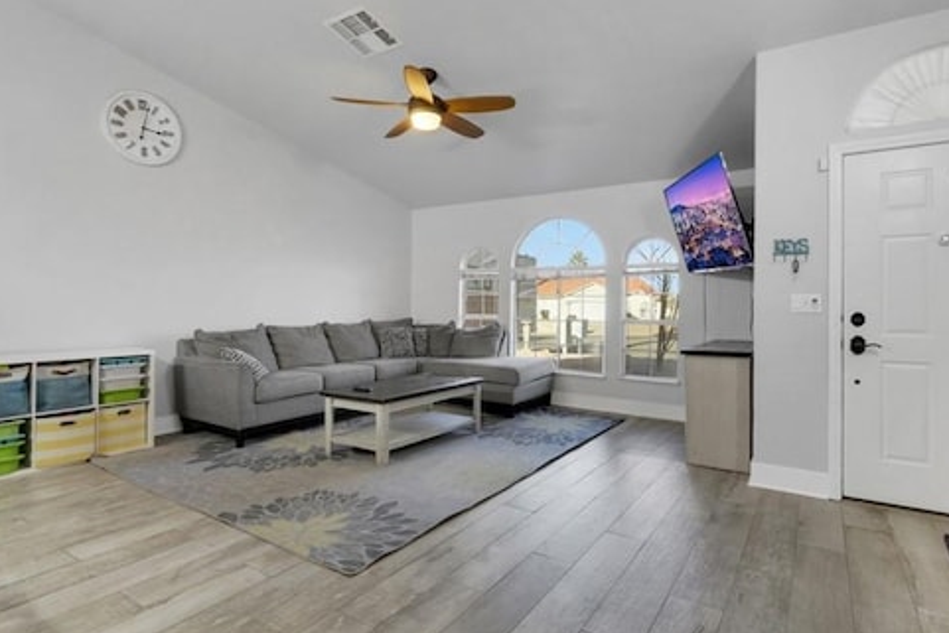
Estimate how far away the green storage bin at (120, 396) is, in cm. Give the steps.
Edge pixels: (99, 399), (147, 392)
Real size ≈ 38.0 cm
Size in the image = √((147 − 99)² + (399 − 392)²) = 49 px
Focal length ≈ 510 px
Distance = focal length × real size / size in the image = 510 × 38.0 / 49 = 395.5 cm
